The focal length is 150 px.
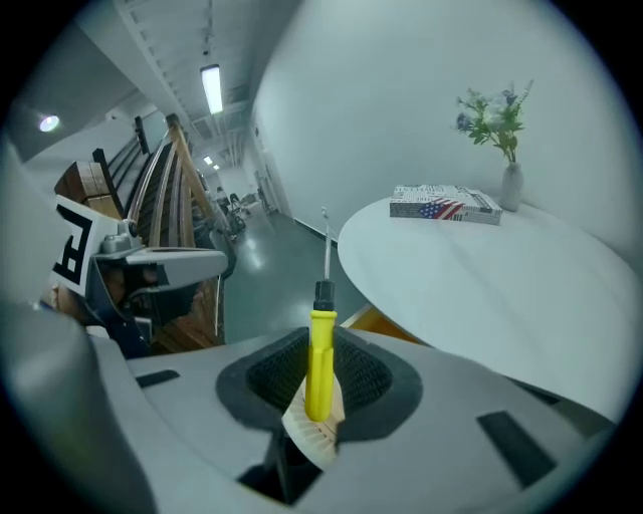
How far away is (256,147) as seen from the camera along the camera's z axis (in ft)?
8.56

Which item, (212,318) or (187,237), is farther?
(187,237)

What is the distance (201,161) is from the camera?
284.2 cm

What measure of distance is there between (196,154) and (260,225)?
2617 mm

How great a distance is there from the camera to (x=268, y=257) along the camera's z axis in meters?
1.88

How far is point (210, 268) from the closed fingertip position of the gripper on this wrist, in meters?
0.11

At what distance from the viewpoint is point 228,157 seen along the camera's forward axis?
10.352 ft

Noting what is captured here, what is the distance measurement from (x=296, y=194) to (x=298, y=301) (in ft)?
4.72

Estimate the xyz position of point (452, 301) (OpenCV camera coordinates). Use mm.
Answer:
(150, 53, 138)

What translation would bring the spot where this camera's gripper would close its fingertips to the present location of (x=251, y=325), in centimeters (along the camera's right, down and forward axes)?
(-54.6, 50.5, 97.3)

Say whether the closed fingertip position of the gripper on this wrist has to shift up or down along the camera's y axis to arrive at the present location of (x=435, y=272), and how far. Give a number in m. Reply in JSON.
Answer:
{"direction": "up", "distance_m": 0.029}

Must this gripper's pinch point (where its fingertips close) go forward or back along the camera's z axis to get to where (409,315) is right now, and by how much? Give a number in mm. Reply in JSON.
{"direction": "forward", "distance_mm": 38}

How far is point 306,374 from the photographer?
0.323 feet

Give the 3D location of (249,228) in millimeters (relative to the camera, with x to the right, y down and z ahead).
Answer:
(-1577, -592, 3127)

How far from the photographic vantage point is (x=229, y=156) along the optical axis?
315.8cm

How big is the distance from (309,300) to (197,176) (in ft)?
7.60

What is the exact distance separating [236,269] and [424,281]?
82.01 inches

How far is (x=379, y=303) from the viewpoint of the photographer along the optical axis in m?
0.17

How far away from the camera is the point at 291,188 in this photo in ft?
6.58

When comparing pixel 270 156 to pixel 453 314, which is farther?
pixel 270 156

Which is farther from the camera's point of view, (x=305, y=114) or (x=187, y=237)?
(x=187, y=237)

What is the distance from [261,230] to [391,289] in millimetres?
2944

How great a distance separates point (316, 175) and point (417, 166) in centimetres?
94.3

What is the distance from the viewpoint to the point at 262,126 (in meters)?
1.86

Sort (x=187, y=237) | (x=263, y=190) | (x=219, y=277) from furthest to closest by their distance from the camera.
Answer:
(x=263, y=190) > (x=219, y=277) > (x=187, y=237)

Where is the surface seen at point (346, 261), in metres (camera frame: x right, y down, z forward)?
(0.041, 0.010, 0.250)

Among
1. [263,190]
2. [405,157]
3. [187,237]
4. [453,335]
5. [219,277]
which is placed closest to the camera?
[453,335]
